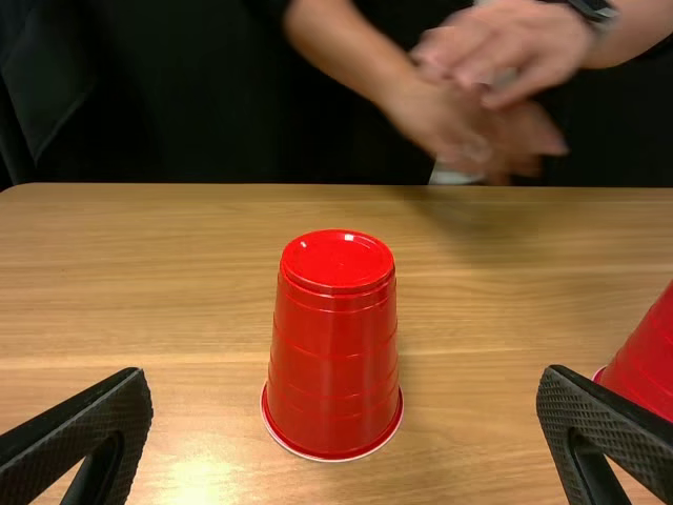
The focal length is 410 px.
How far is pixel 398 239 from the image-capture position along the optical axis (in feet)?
1.57

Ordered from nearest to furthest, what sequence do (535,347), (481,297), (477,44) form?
(477,44), (535,347), (481,297)

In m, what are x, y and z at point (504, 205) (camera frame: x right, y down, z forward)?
(0.230, -0.063, 0.574)

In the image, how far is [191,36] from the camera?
576mm

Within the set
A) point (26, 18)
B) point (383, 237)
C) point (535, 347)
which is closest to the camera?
point (535, 347)

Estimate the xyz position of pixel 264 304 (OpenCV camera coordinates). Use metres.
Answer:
(-0.067, 0.048, 0.364)

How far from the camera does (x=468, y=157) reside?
1.300 feet

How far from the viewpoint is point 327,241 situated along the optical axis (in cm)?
23.6

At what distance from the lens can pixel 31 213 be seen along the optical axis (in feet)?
1.64

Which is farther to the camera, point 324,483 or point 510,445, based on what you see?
point 510,445

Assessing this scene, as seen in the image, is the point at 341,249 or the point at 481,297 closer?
the point at 341,249

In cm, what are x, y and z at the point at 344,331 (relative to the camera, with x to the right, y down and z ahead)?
(0.2, 4.1, 20.6)

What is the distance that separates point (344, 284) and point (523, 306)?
0.24m

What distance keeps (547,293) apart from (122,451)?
404mm

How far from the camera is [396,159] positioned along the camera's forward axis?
668 millimetres

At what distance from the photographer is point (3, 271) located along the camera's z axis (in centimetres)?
38.9

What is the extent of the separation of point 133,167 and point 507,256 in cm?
57.5

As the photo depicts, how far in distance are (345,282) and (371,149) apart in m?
0.49

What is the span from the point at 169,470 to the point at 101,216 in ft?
1.22

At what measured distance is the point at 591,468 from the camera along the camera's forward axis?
0.218ft

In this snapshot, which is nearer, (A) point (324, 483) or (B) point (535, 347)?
(A) point (324, 483)

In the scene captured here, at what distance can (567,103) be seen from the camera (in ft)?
2.14

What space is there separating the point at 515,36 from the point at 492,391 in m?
0.26
